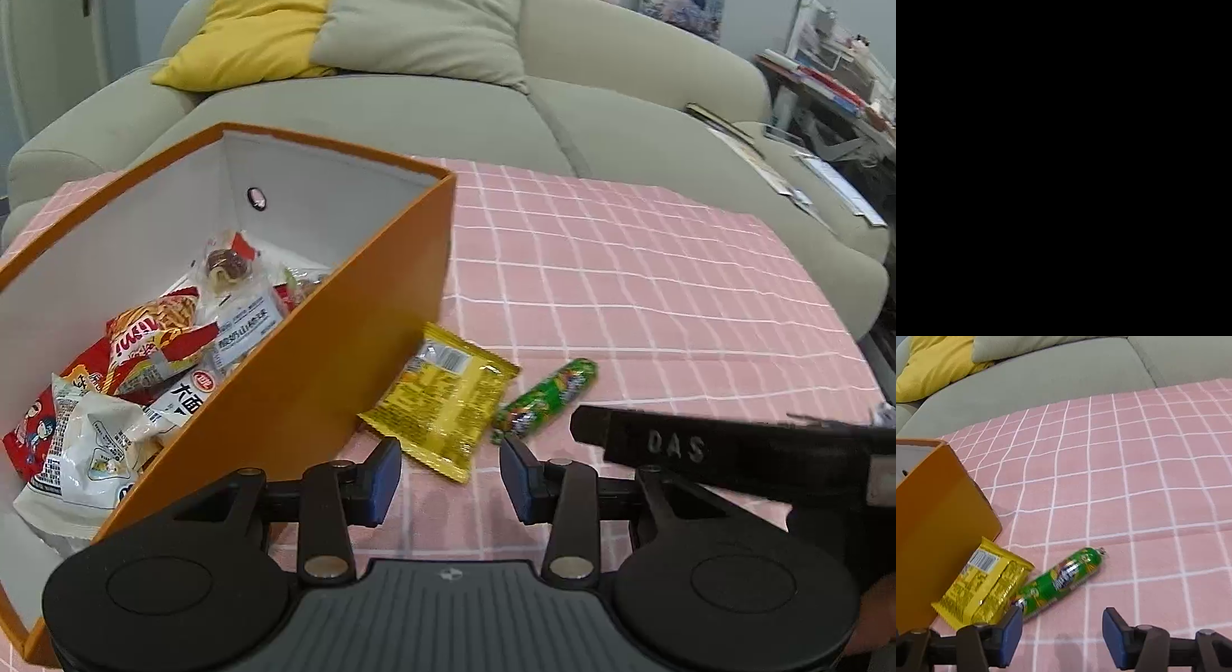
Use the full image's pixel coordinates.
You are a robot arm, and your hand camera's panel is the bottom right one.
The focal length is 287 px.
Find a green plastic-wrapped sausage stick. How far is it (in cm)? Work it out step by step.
Pixel: (1060, 581)
Edges: (1053, 567), (1069, 591)
Size in the image = √((1069 − 1053)² + (591 − 567)²) = 29 px
Physical size ≈ 2.2 cm
Depth = focal length × physical size ÷ size in the image = 287 × 2.2 ÷ 29 = 21.8 cm
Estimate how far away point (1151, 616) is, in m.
0.19
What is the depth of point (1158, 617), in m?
0.19
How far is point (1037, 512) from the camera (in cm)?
28.6
